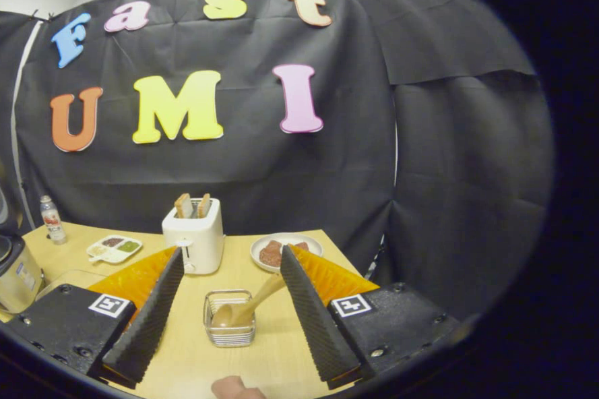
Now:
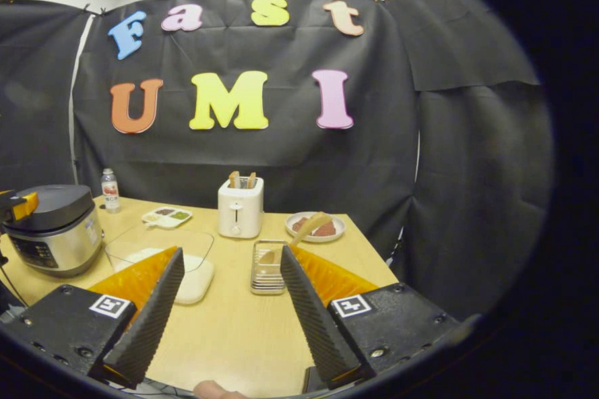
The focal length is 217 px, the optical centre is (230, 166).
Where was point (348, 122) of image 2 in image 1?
[317, 124]
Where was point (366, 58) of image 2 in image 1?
[334, 50]
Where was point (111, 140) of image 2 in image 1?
[54, 160]
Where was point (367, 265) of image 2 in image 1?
hidden
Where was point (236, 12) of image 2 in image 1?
[187, 6]
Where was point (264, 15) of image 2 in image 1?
[218, 7]
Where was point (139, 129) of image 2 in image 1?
[80, 146]
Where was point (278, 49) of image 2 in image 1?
[233, 44]
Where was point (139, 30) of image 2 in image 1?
[81, 34]
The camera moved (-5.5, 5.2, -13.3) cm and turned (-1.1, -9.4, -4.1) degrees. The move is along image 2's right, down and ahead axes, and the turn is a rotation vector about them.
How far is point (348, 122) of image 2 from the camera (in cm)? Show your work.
Match in image 1: (317, 124)
Lens distortion: too large to triangulate
Depth ≈ 81.8 cm
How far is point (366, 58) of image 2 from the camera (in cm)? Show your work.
Match in image 1: (334, 50)
Lens distortion: too large to triangulate
Depth ≈ 76.2 cm
